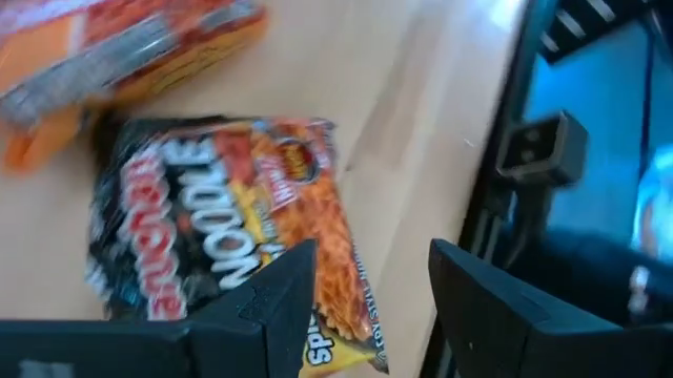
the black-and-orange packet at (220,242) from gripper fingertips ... 68 mm
